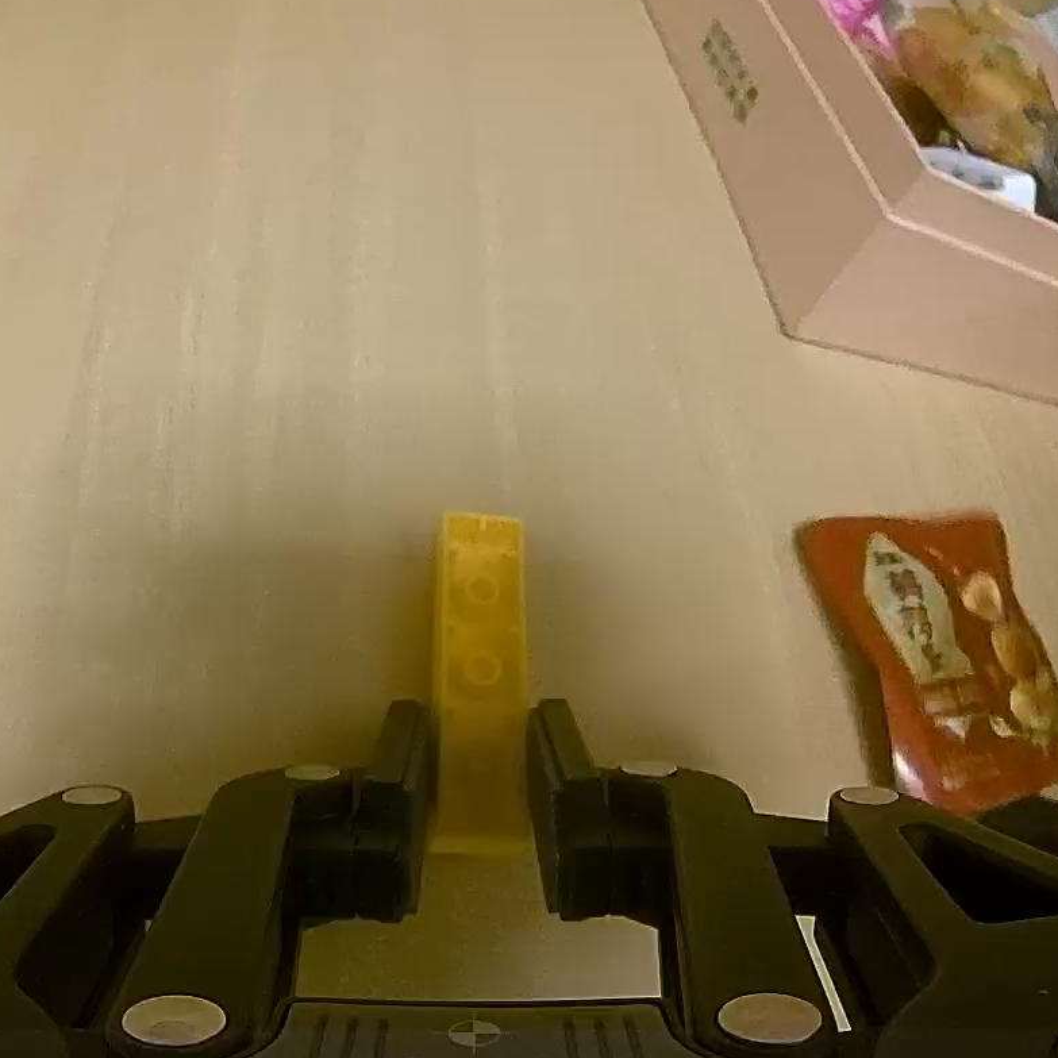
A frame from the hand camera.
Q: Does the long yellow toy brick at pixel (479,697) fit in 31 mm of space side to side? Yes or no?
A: Yes.
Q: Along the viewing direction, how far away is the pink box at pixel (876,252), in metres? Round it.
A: Roughly 0.25 m.
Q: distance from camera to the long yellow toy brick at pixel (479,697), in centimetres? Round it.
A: Roughly 16 cm.
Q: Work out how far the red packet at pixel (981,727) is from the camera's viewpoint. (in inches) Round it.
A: Roughly 8 in.
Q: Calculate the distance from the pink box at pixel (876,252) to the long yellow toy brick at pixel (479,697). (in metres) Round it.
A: Roughly 0.17 m.
